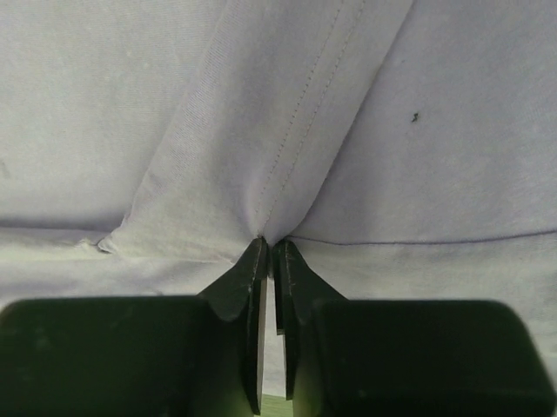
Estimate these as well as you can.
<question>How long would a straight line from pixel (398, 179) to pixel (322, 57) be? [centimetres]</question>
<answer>Roughly 5.1 centimeters in a straight line.</answer>
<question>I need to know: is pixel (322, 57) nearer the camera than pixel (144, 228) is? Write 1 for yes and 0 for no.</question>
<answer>1</answer>
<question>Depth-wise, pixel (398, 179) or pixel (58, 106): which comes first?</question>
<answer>Closer: pixel (398, 179)</answer>
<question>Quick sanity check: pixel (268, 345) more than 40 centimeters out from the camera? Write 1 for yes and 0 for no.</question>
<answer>0</answer>
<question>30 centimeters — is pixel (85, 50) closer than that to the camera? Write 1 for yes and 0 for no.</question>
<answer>1</answer>
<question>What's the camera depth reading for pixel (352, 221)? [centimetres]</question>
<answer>13.8 centimeters, roughly.</answer>
